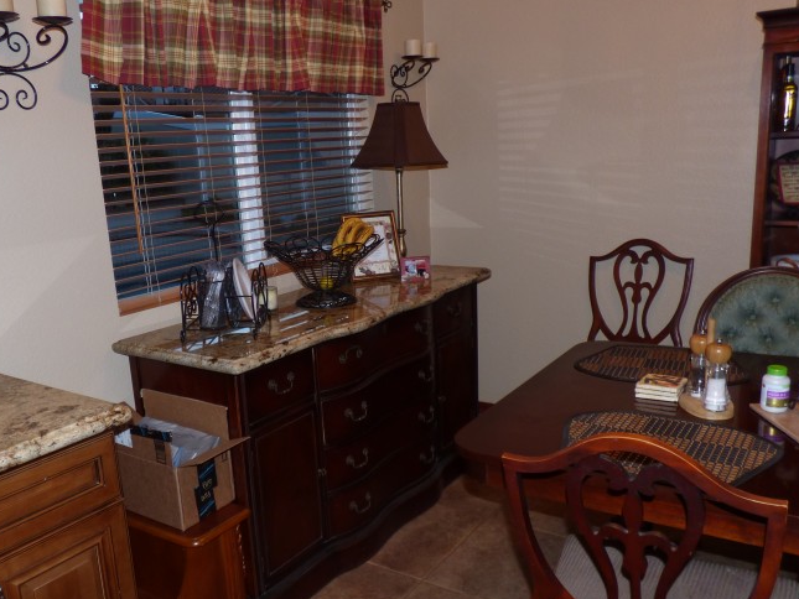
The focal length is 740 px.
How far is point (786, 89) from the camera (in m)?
2.736
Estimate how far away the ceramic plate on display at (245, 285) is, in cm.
233.2
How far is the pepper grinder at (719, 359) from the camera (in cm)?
171.1
